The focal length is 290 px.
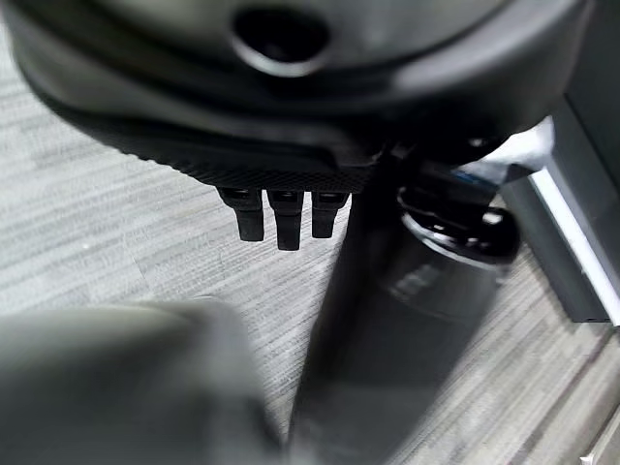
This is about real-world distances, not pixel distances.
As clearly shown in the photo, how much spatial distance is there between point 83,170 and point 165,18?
2.213ft

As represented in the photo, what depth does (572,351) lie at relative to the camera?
89.2cm

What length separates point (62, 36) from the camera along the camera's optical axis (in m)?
0.04

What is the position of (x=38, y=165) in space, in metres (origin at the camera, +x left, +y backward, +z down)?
(0.517, -0.527, -0.142)

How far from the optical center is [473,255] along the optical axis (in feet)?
0.20

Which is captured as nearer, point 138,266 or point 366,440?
point 366,440

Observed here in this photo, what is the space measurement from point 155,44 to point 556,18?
5.7 centimetres

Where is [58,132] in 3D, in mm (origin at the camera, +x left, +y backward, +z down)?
(498, -548, -209)

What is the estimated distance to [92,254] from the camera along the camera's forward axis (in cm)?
53.3

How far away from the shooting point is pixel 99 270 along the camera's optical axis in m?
0.53

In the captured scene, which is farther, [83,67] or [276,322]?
[276,322]

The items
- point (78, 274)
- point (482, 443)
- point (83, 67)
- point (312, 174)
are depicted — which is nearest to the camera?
point (83, 67)

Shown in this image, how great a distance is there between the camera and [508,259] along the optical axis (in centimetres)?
6.1

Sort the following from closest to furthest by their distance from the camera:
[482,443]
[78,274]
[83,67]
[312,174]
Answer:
1. [83,67]
2. [312,174]
3. [78,274]
4. [482,443]

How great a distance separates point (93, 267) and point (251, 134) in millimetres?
623

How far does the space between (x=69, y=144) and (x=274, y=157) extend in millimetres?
698

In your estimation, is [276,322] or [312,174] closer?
[312,174]

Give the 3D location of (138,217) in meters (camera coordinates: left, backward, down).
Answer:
(0.360, -0.569, -0.051)

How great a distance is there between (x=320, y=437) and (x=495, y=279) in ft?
0.24

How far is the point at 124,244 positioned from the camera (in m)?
0.55

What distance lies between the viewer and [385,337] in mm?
71

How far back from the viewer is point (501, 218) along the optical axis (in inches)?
2.55

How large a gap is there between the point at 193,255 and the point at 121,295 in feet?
0.46
